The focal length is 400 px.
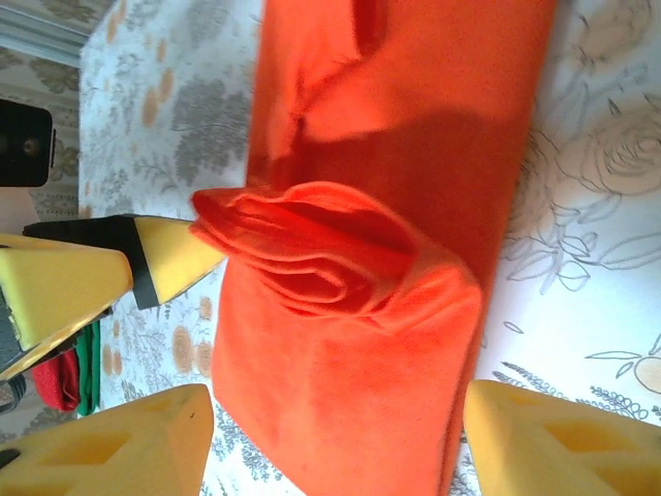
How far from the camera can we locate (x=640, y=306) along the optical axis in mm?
120

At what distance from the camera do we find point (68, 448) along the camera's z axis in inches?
2.62

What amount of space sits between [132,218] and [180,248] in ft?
0.12

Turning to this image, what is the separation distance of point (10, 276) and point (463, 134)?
0.527 ft

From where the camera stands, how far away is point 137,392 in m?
0.41

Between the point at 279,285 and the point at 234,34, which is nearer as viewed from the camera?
the point at 279,285

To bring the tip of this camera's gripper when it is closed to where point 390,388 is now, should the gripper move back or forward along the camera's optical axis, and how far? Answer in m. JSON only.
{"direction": "forward", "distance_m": 0.061}

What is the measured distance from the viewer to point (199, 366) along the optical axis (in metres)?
0.32

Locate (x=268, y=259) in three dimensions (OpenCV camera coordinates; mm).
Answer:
(-27, 5, 168)

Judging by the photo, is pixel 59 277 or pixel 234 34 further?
pixel 234 34

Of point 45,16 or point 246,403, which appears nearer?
point 246,403

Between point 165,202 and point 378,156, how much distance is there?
26.0 cm

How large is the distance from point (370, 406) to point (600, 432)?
0.332 feet

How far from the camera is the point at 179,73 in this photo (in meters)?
0.35

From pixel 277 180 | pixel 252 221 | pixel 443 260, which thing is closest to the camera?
pixel 443 260

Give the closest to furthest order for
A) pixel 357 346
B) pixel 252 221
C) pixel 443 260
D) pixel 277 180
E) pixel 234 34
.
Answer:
pixel 443 260 < pixel 357 346 < pixel 252 221 < pixel 277 180 < pixel 234 34

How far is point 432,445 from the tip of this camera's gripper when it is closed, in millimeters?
75

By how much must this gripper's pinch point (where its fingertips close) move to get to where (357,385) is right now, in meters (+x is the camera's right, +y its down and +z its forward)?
(0.009, 0.021, 0.071)

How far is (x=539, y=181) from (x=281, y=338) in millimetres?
136

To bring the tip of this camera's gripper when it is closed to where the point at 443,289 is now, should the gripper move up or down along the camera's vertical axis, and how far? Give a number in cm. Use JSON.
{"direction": "up", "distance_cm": 2.2}

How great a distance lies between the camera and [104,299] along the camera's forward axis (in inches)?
5.65

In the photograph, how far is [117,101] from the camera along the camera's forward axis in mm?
470

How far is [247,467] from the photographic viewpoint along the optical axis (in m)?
0.27

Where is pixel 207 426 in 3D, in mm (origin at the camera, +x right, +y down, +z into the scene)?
(-29, 41, 91)

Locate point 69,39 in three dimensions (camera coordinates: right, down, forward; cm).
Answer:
(-41.1, -32.3, 62.0)

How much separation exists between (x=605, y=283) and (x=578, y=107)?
0.191 ft

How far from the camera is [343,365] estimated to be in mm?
169
